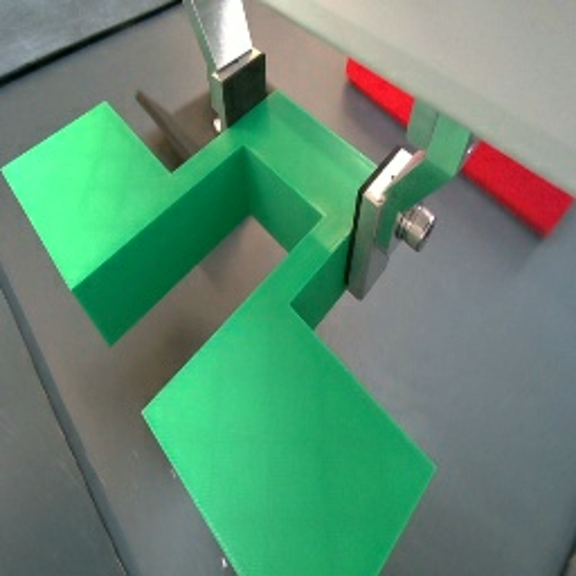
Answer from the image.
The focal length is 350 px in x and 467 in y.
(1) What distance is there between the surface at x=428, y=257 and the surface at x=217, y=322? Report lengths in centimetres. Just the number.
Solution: 17.6
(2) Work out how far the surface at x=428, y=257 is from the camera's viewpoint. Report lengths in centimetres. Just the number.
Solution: 28.9
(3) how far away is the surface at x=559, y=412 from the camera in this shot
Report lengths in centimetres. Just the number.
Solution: 23.7
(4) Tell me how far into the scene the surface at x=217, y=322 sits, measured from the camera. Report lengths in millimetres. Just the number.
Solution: 255
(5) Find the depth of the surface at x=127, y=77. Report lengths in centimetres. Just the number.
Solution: 37.8
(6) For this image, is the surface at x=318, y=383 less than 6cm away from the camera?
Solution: No.
